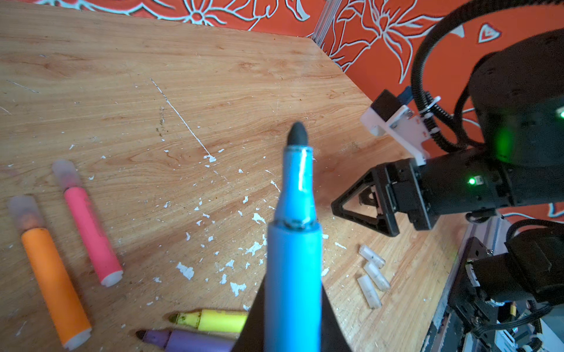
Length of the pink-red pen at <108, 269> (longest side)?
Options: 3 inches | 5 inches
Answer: 5 inches
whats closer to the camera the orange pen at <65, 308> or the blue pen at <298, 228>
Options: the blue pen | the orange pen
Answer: the blue pen
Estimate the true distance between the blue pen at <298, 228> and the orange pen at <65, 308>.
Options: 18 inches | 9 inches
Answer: 9 inches
